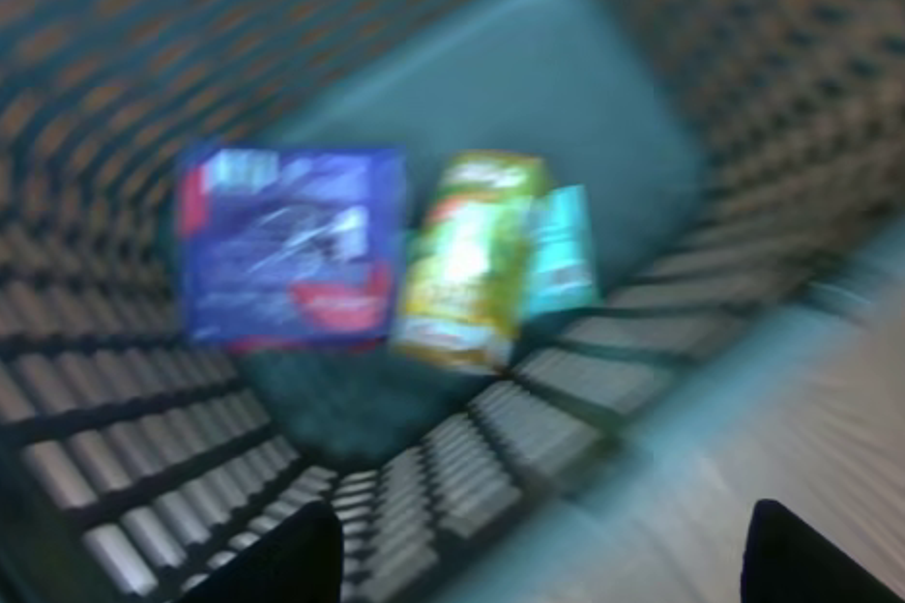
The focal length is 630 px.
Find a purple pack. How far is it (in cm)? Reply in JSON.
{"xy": [287, 211], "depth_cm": 37.0}
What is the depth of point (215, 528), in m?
0.264
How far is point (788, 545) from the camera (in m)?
0.078
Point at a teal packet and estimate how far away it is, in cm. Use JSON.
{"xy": [561, 290], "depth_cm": 42.4}
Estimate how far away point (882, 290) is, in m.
0.213
